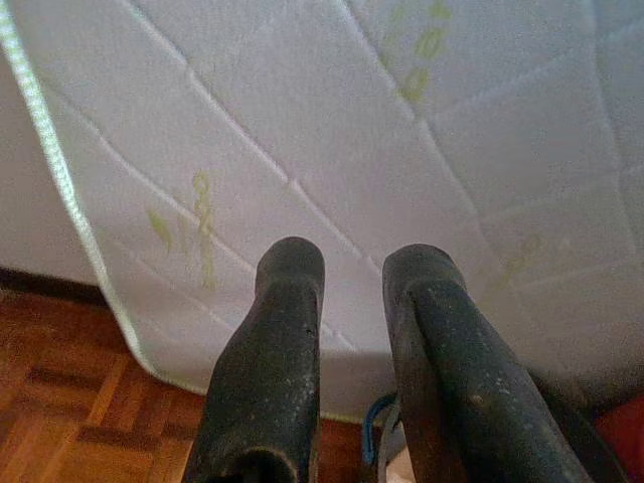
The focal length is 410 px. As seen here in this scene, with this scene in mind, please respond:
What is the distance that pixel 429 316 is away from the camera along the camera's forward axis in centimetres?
6.8

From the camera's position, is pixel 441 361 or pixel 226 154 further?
pixel 226 154

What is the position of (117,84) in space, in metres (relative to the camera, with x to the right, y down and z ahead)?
(-0.145, -0.109, 0.282)

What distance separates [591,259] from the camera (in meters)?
0.35

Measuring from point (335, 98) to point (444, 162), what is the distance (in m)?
0.09

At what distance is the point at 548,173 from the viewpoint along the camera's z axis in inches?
11.64

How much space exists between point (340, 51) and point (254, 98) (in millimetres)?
68

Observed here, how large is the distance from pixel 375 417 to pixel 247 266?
8.88 inches

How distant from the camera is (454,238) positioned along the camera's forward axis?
1.165ft

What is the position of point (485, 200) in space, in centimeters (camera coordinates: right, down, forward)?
(12.5, -3.2, 32.0)

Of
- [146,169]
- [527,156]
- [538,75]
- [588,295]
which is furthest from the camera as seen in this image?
[588,295]

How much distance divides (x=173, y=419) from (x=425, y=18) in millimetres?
673

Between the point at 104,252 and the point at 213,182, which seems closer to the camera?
the point at 213,182

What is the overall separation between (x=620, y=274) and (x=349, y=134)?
278 mm

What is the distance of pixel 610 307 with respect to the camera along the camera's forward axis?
397 millimetres

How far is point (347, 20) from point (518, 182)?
171mm

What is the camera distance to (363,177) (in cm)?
31.8

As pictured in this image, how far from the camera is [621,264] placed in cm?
35.3

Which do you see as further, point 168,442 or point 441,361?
point 168,442

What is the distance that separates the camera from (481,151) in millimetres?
289

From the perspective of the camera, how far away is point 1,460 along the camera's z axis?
0.59m

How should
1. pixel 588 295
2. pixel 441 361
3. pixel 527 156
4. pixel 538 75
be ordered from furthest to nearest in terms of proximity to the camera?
1. pixel 588 295
2. pixel 527 156
3. pixel 538 75
4. pixel 441 361

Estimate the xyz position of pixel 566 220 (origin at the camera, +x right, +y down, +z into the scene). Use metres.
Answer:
(0.193, -0.016, 0.326)
